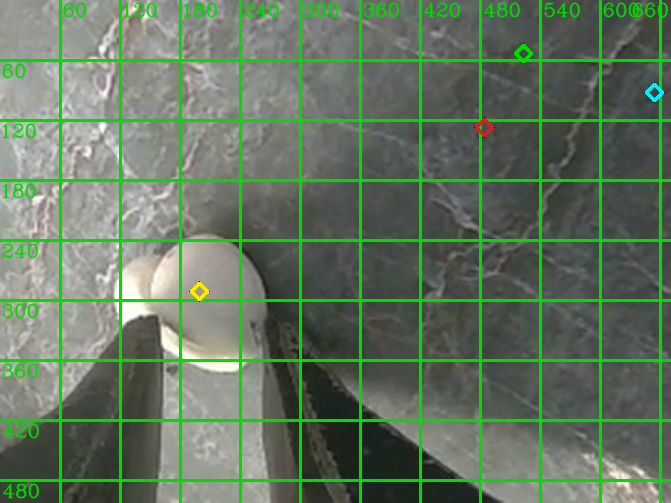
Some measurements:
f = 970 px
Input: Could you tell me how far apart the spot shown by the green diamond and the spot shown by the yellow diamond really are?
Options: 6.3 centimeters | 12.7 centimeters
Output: 6.3 centimeters
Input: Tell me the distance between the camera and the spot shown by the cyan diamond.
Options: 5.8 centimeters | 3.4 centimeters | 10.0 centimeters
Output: 10.0 centimeters
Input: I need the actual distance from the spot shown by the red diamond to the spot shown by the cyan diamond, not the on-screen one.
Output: 2.0 centimeters
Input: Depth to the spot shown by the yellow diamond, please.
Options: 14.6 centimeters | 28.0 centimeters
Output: 14.6 centimeters
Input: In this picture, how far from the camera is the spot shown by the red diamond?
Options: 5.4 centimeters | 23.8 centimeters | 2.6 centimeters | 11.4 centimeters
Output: 11.4 centimeters
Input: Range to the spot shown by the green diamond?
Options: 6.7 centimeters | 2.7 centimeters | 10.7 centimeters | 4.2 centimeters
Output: 10.7 centimeters
